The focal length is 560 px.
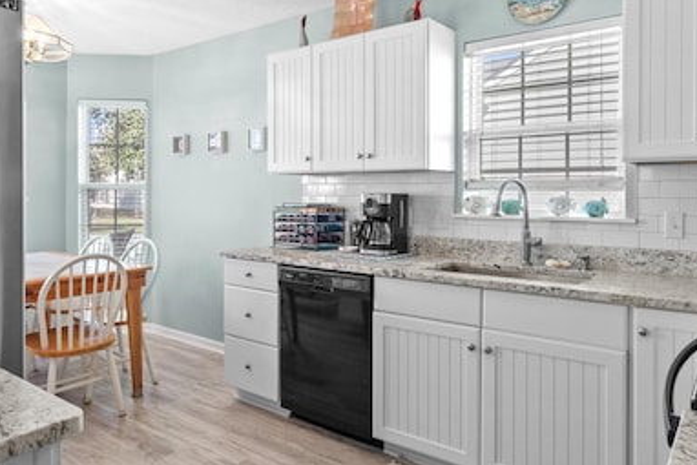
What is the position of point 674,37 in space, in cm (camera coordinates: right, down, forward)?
(127, -77, 216)

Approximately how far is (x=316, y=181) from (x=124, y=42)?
226cm

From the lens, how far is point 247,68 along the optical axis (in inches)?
170

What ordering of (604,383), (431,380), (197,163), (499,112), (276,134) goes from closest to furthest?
(604,383), (431,380), (499,112), (276,134), (197,163)

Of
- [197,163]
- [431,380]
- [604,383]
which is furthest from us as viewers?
[197,163]

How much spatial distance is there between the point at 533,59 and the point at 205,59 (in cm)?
283

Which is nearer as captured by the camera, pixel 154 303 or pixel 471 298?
pixel 471 298

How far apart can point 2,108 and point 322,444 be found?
83.4 inches

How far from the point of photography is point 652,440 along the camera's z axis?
202 cm

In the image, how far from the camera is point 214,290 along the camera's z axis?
4.62 m

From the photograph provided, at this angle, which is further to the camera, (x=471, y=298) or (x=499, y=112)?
(x=499, y=112)

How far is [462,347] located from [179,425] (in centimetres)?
167

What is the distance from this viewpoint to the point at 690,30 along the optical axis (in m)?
2.12

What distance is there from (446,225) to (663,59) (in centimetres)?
138

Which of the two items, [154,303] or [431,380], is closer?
[431,380]

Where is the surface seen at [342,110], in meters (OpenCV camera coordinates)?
(-0.04, -0.73, 3.26)

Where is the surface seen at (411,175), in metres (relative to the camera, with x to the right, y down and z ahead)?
(0.38, -0.35, 3.34)

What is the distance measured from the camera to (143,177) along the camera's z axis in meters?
5.25

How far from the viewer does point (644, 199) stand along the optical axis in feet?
8.47

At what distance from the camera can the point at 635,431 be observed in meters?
2.07

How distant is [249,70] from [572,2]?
2455 millimetres

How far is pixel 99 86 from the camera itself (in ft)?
16.6

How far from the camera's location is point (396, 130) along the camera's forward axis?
3.05 metres
